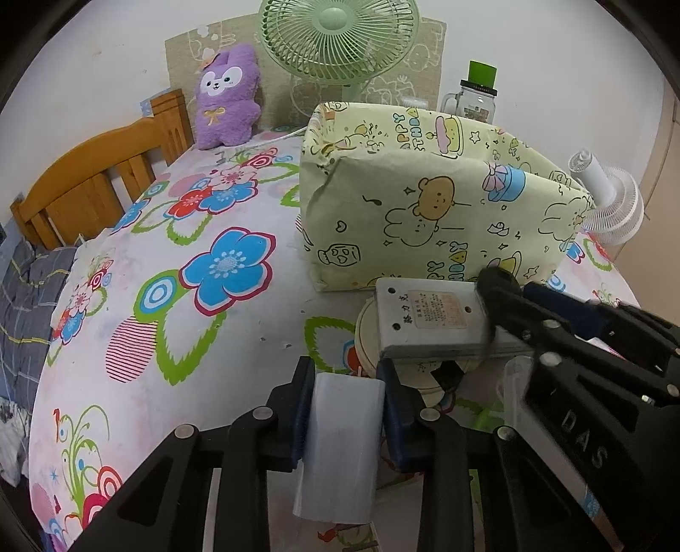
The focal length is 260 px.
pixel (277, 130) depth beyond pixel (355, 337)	296 mm
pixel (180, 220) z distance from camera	244 mm
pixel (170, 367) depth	139 mm
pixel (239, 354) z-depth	149 mm
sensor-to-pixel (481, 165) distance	102 mm
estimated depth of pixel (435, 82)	401 mm
